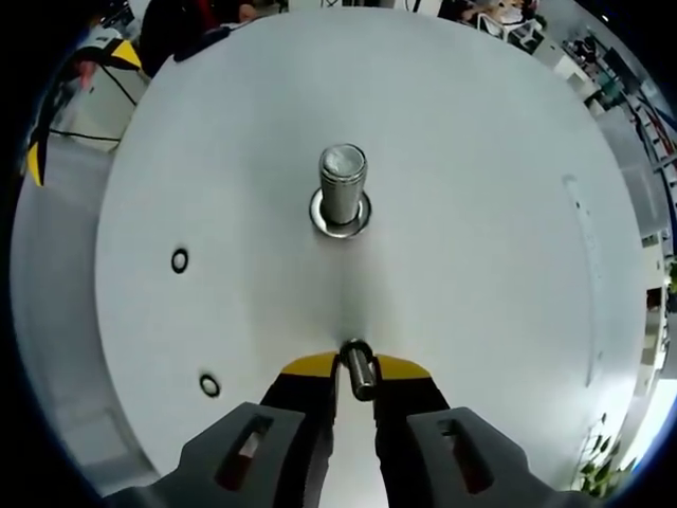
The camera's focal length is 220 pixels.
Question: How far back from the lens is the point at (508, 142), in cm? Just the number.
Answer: 16.7

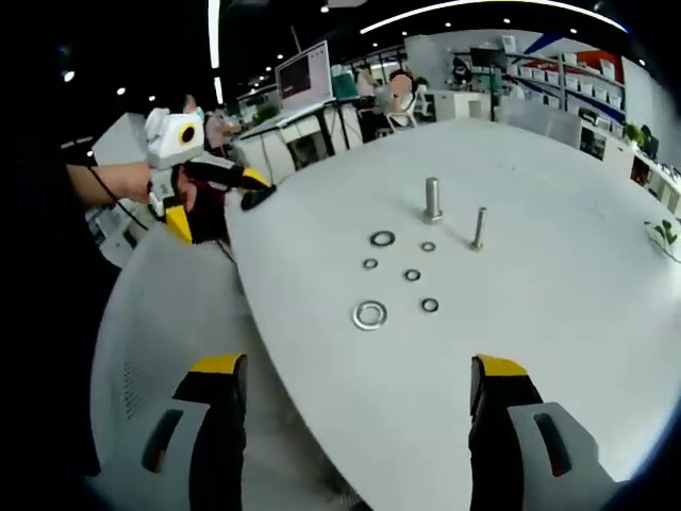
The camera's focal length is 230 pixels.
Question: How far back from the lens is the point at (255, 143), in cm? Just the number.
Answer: 189.3

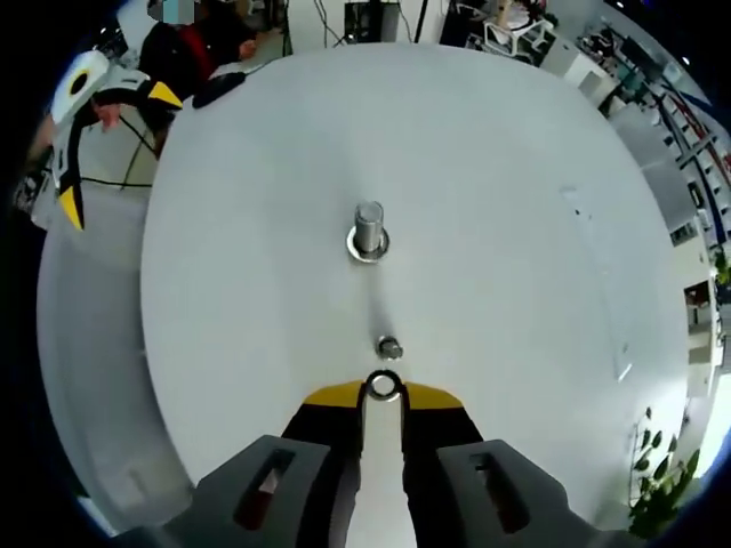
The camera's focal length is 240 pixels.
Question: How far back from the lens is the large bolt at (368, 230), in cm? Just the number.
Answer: 15.9

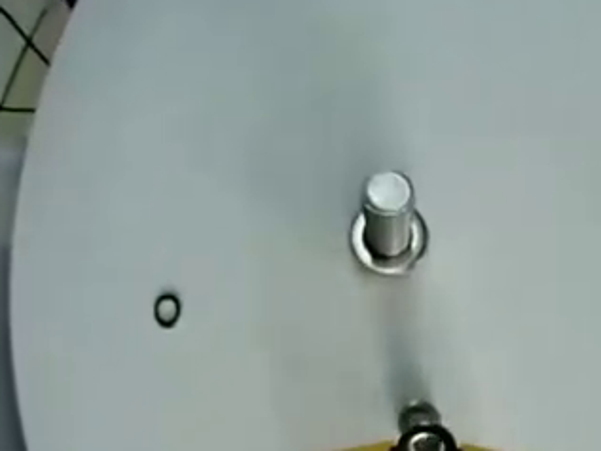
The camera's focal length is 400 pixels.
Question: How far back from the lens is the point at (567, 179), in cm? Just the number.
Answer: 18.4

